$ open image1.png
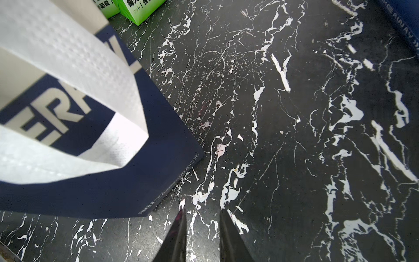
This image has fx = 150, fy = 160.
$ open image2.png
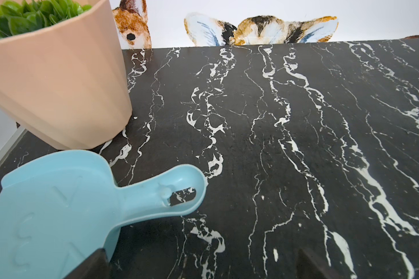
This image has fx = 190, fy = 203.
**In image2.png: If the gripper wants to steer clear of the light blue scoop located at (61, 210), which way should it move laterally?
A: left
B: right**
B

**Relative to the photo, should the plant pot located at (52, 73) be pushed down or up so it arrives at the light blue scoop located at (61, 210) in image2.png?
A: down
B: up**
A

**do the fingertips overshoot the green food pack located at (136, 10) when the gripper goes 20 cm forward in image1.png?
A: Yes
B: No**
B

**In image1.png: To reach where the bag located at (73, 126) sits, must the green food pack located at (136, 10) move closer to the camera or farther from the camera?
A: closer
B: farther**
A

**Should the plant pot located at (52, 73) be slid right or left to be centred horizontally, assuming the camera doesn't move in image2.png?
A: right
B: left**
A

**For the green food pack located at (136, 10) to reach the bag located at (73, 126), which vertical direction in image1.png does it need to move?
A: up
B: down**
B

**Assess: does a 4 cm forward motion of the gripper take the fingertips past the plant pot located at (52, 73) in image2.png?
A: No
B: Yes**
A

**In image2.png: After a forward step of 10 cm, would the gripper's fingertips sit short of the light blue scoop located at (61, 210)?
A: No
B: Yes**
A

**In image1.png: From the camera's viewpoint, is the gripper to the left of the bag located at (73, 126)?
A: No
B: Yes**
A

